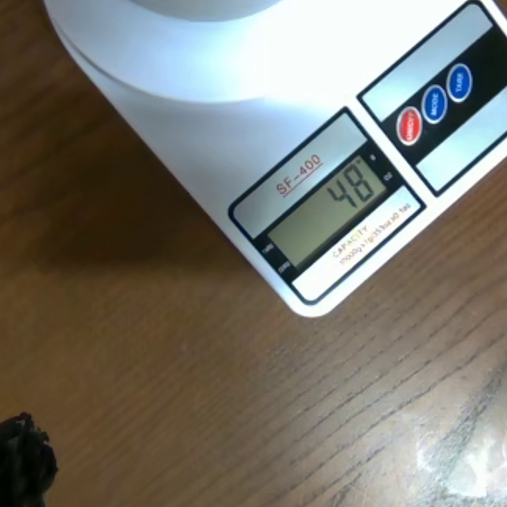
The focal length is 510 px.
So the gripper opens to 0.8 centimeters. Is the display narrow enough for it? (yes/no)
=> No.
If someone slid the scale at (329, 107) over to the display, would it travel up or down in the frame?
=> Down.
